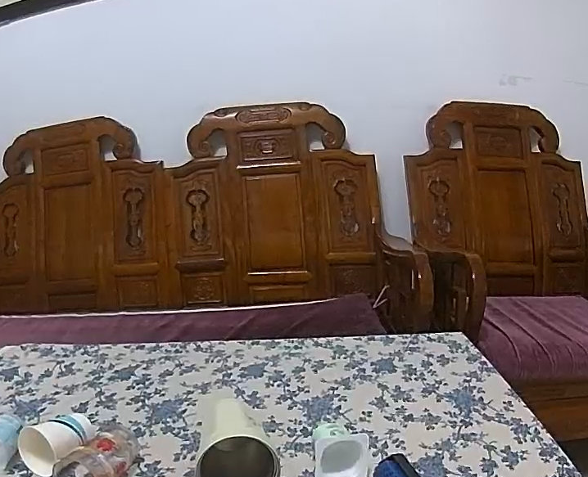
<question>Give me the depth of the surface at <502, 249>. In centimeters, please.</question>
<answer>Somewhere near 165.4 centimeters.</answer>
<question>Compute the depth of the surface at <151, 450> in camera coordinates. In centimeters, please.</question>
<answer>It's 60.2 centimeters away.</answer>
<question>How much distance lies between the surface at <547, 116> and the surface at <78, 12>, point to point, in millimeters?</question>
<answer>It's about 1751 millimeters.</answer>
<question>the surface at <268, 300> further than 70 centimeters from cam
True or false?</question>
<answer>True.</answer>
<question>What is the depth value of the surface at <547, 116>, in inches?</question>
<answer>That's 66.6 inches.</answer>
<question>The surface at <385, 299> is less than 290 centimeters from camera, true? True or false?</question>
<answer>True.</answer>
